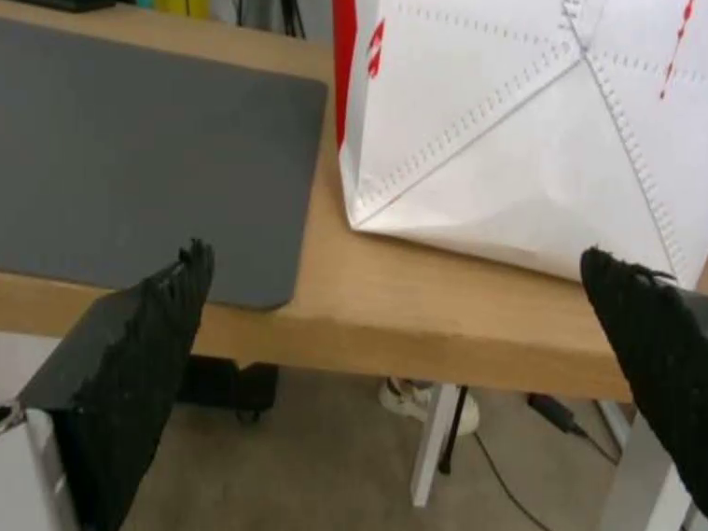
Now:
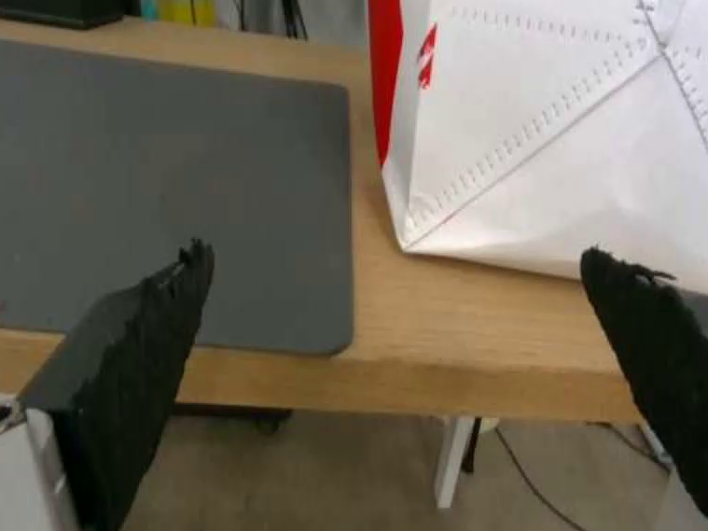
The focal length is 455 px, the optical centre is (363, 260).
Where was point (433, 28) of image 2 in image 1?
[381, 22]
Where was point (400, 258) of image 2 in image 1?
[350, 236]
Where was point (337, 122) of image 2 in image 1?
[311, 114]
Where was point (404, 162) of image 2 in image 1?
[355, 147]
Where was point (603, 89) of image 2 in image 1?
[531, 87]
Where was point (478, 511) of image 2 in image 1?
[454, 512]
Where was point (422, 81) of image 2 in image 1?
[370, 71]
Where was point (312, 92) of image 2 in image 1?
[292, 86]
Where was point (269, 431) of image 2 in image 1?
[249, 421]
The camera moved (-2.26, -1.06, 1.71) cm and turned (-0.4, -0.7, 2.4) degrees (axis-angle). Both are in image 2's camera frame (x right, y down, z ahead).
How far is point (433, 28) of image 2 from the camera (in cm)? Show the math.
In image 1: (381, 22)
Lens distortion: small, but non-square pixels can throw off triangulation
Depth by eye ≈ 19.4 cm
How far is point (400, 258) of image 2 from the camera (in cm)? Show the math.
In image 1: (350, 236)
Lens distortion: small
With the camera's turn undone = (350, 236) rotated by (0.4, 0.7, -2.4) degrees = (354, 233)
Disparity in x = 354 − 400 = -46 px
Pixels from centre = 354 − 363 = -9 px
Depth = (focal length × move right − pixels from centre × move ahead) ÷ disparity = (455 × (-2.26) − (-9) × 1.71) ÷ (-46) = (-1028.3 − (-15.39)) ÷ (-46) = -1012.91 ÷ (-46) = 22.0 cm
